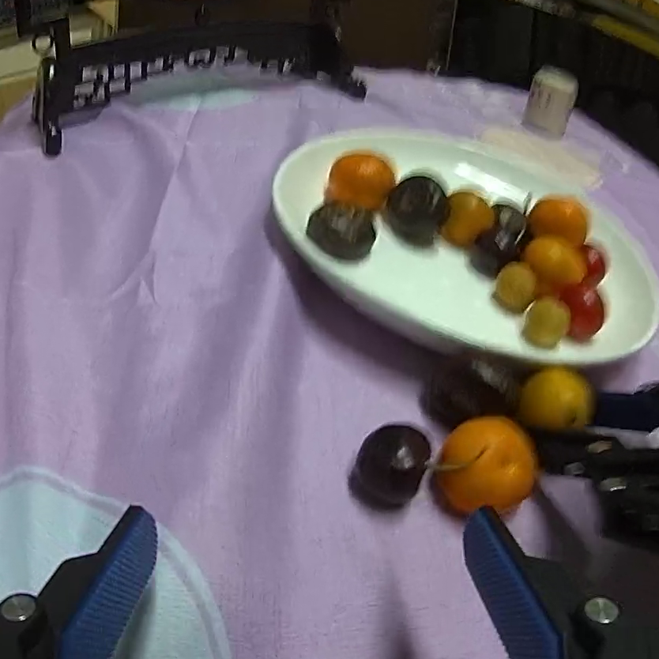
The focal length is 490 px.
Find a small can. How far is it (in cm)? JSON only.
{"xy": [551, 99], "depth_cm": 51.1}
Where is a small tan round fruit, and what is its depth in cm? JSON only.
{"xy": [516, 281], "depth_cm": 24.4}
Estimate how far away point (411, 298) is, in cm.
25.3
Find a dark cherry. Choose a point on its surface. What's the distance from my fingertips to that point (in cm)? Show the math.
Where the fingertips would meet: pixel (307, 508), depth ~ 13.1 cm
Dark cherry: pixel (393, 460), depth ~ 16.8 cm
Ahead = object depth - fingertip depth = 16.8 - 13.1 = 3.7 cm
Right of the fingertips ~ 3.0 cm
Down from the fingertips ~ -0.7 cm
Straight-line distance = sqrt(ahead**2 + right**2 + down**2) = sqrt(3.7**2 + 3.0**2 + (-0.7)**2) = 4.8 cm
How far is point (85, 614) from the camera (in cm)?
7.6
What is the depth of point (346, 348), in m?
0.23
